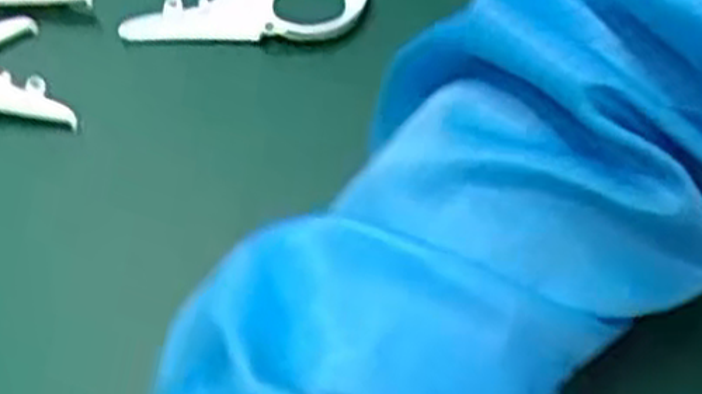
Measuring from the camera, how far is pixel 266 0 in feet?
1.418

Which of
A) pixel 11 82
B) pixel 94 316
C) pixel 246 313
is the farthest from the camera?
pixel 94 316

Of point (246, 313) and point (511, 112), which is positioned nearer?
point (246, 313)

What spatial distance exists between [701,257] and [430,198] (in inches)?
3.13

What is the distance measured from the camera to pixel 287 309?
0.919ft

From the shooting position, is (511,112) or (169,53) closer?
(511,112)

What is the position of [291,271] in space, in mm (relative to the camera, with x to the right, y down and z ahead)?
(-16, 20, 288)

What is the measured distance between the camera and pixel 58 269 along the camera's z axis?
438 millimetres

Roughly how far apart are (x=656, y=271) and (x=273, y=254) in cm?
10.5

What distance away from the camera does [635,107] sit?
0.293 m

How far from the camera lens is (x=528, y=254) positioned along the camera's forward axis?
0.292 metres

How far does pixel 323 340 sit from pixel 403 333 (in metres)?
0.020

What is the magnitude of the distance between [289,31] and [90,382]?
0.173 m

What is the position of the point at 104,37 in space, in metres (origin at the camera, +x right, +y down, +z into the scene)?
(-0.098, -0.063, 0.425)

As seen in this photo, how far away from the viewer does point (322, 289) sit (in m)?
0.285

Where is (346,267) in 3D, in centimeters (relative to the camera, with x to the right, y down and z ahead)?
(-0.1, 1.8, 28.7)

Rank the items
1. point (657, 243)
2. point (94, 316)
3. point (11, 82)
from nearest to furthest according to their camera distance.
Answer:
point (657, 243)
point (11, 82)
point (94, 316)

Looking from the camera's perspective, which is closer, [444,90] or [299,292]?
[299,292]

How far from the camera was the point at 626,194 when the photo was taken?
293mm

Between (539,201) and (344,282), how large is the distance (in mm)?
56

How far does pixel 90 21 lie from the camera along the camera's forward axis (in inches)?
17.02

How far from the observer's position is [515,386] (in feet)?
0.989

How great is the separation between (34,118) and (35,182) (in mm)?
29
